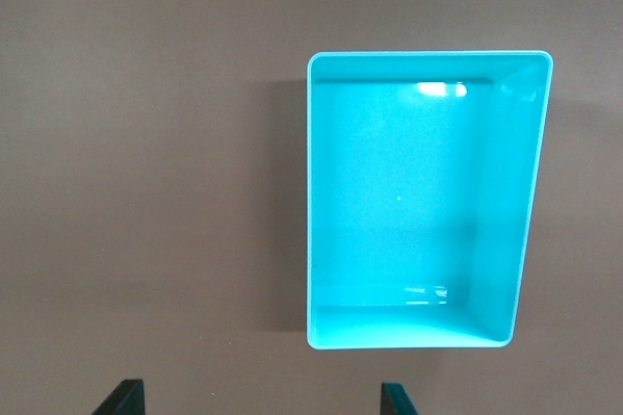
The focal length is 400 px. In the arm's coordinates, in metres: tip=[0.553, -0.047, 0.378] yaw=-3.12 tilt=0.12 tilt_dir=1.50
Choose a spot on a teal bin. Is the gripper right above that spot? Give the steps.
Teal bin: pixel (425, 139)
Spot straight below the gripper: (284, 222)
Gap right in the image ≈ 0.181 m
Gap up in the image ≈ 0.104 m
Image right, in the arm's axes = (cos(yaw), sin(yaw)) = (cos(-3.12), sin(-3.12)) = (-1.000, -0.022)
Image up, in the arm's axes = (-sin(yaw), cos(yaw)) = (0.022, -1.000)
Move = gap right × image right + gap up × image up = 0.181 × (-1.000, -0.022) + 0.104 × (0.022, -1.000) = (-0.179, -0.108) m
New position = tip + move = (0.553, -0.047) + (-0.179, -0.108) = (0.374, -0.155) m
Length of the move = √((-0.179)² + (-0.108)²) = 0.209 m
Lined up (within 0.02 m)? 0.209 ≥ 0.02, so no
